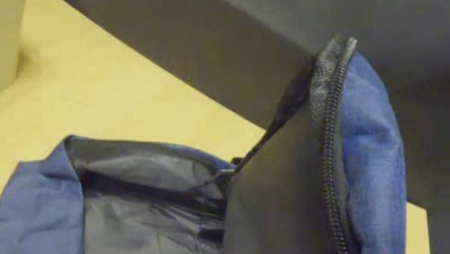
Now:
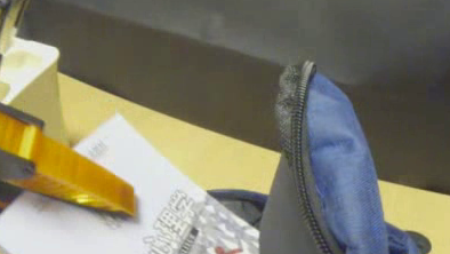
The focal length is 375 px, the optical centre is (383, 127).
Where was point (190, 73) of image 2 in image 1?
[162, 12]
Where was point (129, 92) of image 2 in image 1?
[94, 16]
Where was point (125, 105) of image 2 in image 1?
[87, 26]
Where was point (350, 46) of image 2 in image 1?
[337, 25]
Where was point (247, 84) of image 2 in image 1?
[223, 34]
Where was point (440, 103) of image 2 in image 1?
[407, 104]
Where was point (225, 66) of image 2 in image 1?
[201, 14]
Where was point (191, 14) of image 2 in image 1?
out of view
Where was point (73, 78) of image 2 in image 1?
out of view
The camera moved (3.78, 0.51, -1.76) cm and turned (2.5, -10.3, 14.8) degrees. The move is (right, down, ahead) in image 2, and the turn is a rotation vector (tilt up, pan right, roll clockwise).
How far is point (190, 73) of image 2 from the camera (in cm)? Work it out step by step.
In image 1: (162, 12)
Lens distortion: too large to triangulate
Depth by eye ≈ 57.8 cm
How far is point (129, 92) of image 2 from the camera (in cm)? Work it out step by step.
In image 1: (94, 16)
Lens distortion: too large to triangulate
Depth by eye ≈ 62.5 cm
